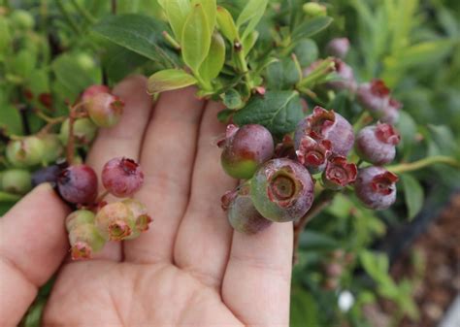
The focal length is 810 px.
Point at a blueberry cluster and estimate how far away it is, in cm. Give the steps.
Pixel: (312, 157)
Endpoints: (223, 206), (400, 107)
Span in the image = √((400 − 223)² + (206 − 107)²) = 203 px
Actual span ≈ 6.3 cm
Depth = focal length × actual span ÷ span in the image = 810 × 6.3 ÷ 203 = 25.1 cm
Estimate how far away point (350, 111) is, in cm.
30.0
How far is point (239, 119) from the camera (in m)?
0.268
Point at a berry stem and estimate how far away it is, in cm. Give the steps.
Pixel: (311, 215)
Endpoints: (292, 259), (329, 190)
Span in the image = √((329 − 292)² + (259 − 190)²) = 78 px
Actual span ≈ 2.8 cm
Depth = focal length × actual span ÷ span in the image = 810 × 2.8 ÷ 78 = 29.1 cm
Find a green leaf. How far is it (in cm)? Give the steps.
Pixel: (136, 35)
Endpoints: (101, 20), (173, 60)
Span in the image = √((173 − 101)² + (60 − 20)²) = 82 px
Actual span ≈ 2.8 cm
Depth = focal length × actual span ÷ span in the image = 810 × 2.8 ÷ 82 = 27.7 cm
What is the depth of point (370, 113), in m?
0.292
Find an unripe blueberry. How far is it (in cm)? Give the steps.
Pixel: (281, 190)
Endpoints: (257, 170), (307, 211)
Span in the image = √((307 − 257)² + (211 − 170)²) = 65 px
Actual span ≈ 1.9 cm
Depth = focal length × actual span ÷ span in the image = 810 × 1.9 ÷ 65 = 23.7 cm
